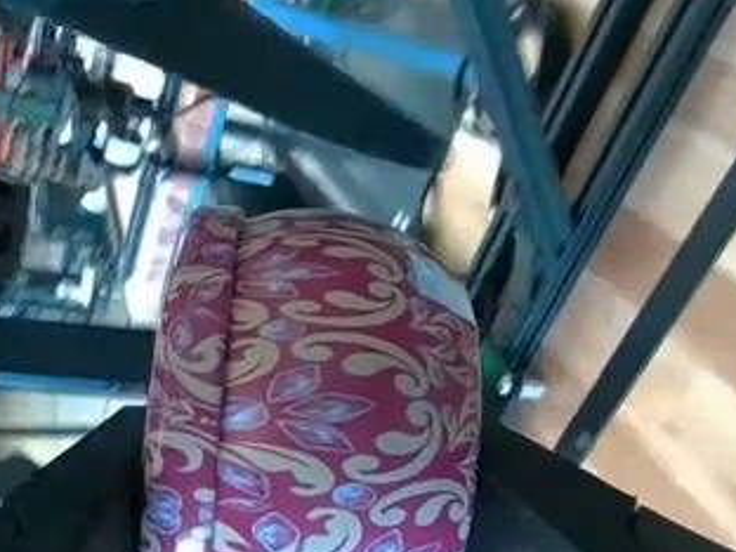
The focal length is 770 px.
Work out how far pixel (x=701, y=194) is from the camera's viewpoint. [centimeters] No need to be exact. 45 centimeters
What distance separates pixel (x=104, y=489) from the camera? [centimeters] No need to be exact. 7 centimeters
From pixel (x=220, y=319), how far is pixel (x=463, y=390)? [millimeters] 28 millimeters
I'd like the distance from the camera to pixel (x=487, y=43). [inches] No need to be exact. 15 inches
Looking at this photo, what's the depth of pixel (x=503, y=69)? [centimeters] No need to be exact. 39 centimeters
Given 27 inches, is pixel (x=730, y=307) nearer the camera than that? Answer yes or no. yes
